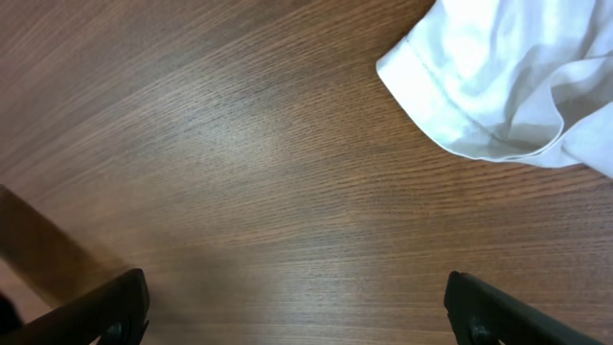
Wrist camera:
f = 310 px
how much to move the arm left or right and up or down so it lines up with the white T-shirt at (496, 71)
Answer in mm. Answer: 98 millimetres right and 52 millimetres up should do it.
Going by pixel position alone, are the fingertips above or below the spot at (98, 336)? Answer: In the photo, the fingertips are above the spot at (98, 336).
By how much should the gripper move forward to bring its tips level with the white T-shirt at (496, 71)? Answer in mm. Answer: 93 millimetres forward.
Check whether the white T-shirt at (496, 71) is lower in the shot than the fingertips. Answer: No.
